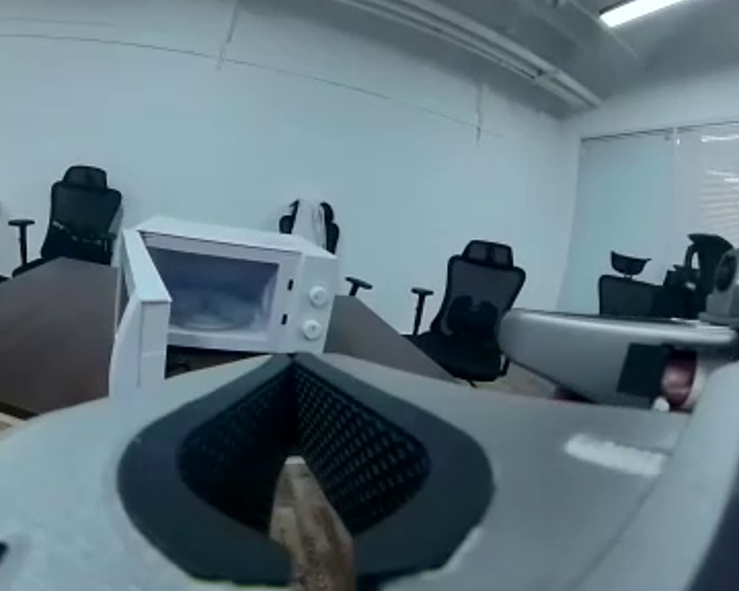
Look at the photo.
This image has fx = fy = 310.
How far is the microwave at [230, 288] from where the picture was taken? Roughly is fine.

approximately 0.8 m

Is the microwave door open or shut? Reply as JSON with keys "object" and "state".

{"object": "microwave door", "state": "open"}

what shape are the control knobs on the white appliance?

Round

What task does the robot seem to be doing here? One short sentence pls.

It seems to be doing a task with the microwave on the table, perhaps putting something in, taking something out or closing it.

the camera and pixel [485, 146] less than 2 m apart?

no

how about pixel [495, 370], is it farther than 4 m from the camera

no

